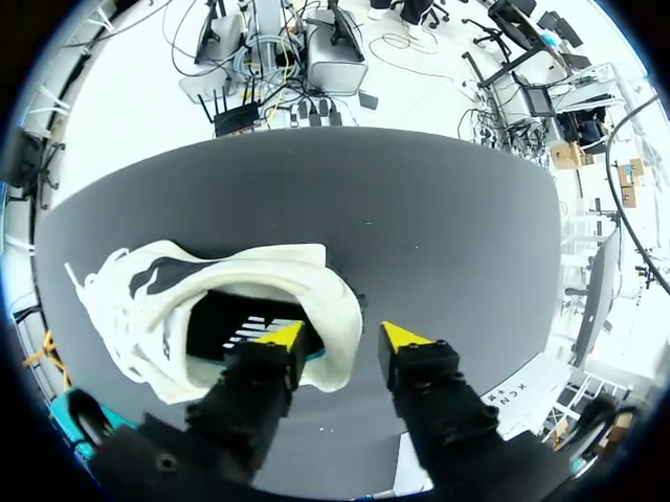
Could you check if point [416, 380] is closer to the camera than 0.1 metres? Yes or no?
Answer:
yes
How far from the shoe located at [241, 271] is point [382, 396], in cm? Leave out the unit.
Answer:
23.2
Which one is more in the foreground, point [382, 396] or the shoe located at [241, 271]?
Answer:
shoe located at [241, 271]
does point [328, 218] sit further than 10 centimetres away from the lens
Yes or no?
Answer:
yes
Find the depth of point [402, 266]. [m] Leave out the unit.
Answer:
0.215
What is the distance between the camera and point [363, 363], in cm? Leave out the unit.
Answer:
21.4
